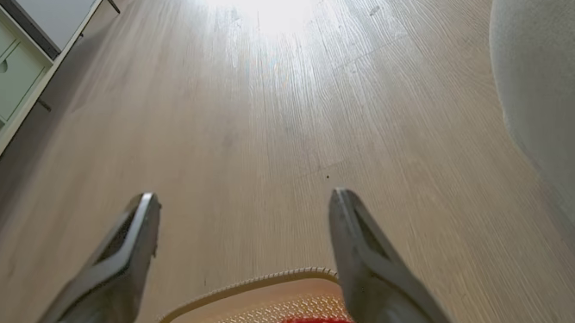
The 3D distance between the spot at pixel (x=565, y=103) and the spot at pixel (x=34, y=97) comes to 1737 mm.
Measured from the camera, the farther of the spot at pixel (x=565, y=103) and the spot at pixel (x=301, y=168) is the spot at pixel (x=301, y=168).
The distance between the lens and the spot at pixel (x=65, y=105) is 1829 mm.
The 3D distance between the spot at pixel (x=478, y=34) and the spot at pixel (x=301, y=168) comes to 431 mm.
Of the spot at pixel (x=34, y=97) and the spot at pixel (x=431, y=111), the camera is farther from the spot at pixel (x=34, y=97).
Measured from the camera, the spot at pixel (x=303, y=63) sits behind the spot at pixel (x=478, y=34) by 237 mm.
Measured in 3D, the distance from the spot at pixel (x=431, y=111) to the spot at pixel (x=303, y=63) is 409 mm.
